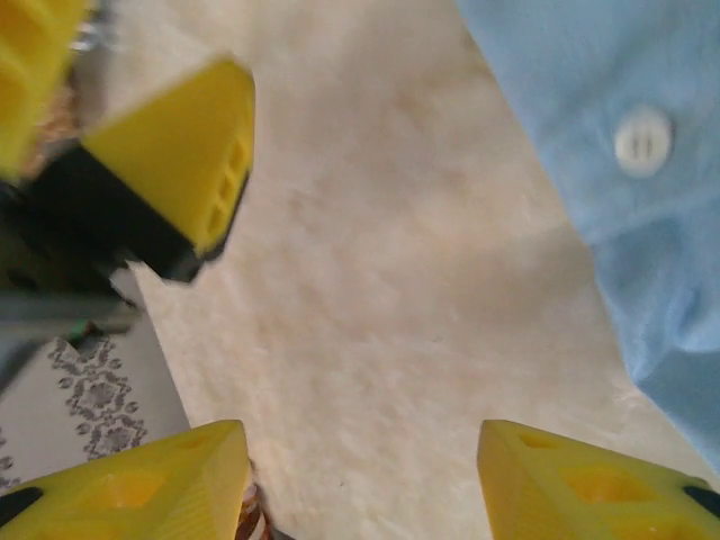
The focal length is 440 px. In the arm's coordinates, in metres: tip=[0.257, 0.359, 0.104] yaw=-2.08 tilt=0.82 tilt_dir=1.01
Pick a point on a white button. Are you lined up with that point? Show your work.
White button: pixel (642, 143)
Where the gripper would land if lowered vertically: (562, 300)
Offset right in the picture ≈ 0.012 m
Offset up in the picture ≈ 0.054 m
Picture right, in the arm's axes = (cos(yaw), sin(yaw)) = (cos(-2.08), sin(-2.08)) = (-0.487, -0.873)
Picture up, in the arm's axes = (-sin(yaw), cos(yaw)) = (0.873, -0.487)
Move = offset right * picture right + offset up * picture up = 0.012 * (-0.487, -0.873) + 0.054 * (0.873, -0.487) = (0.041, -0.037) m
Target = tip + move = (0.257, 0.359) + (0.041, -0.037) = (0.298, 0.322) m
Distance to move = sqrt(0.041^2 + (-0.037)^2) = 0.055 m
Lined up (within 0.02 m)? 0.055 >= 0.02, so no
